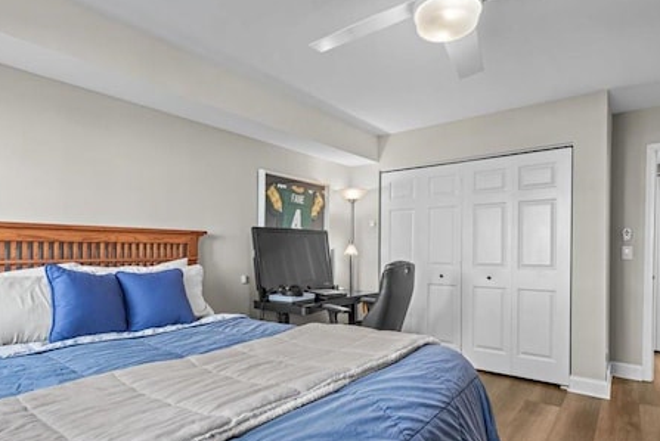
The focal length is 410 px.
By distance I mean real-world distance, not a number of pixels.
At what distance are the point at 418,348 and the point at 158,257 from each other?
209 cm

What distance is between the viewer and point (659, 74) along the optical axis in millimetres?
3108

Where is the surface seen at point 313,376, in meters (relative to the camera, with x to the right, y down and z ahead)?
(-0.06, 0.54, 1.36)

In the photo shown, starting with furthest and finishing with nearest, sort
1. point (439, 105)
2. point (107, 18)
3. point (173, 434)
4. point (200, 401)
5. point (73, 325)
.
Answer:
point (439, 105) → point (107, 18) → point (73, 325) → point (200, 401) → point (173, 434)

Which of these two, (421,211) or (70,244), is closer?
(70,244)

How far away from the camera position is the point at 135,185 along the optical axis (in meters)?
2.96

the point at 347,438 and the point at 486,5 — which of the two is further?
the point at 486,5

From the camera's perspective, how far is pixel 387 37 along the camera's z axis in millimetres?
2616

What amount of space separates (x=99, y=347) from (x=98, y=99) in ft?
5.78

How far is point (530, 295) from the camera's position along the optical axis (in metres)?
3.67

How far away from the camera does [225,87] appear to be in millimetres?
3023

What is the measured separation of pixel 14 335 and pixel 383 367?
1736mm

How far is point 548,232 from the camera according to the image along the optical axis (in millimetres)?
3627

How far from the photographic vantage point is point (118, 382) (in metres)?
1.29

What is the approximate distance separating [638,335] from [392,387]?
3517mm

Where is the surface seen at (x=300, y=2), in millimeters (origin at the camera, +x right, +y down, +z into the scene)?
(-158, -1134, 2257)

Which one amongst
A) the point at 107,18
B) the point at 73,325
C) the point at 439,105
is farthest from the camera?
the point at 439,105

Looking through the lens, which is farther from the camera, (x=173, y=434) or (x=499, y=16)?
(x=499, y=16)

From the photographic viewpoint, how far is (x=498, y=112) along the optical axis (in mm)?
3961

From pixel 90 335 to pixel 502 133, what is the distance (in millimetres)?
3686

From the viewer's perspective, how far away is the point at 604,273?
3310 mm

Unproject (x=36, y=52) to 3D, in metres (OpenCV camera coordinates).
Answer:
(-1.54, -0.87, 2.19)

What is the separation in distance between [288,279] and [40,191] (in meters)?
2.08
